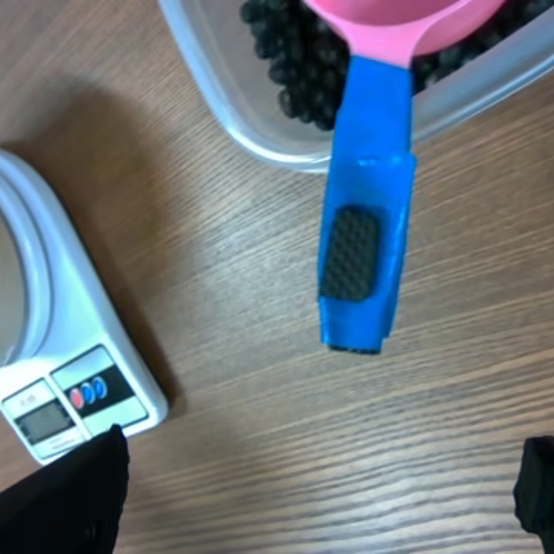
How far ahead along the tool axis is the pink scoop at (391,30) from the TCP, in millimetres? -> ~81 mm
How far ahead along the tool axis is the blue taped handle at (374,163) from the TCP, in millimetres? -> ~67 mm
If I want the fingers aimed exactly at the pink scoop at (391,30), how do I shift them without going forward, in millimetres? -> right 16 mm; up 76 mm
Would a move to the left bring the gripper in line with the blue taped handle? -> no
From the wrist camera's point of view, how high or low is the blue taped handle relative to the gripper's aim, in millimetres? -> up 42 mm
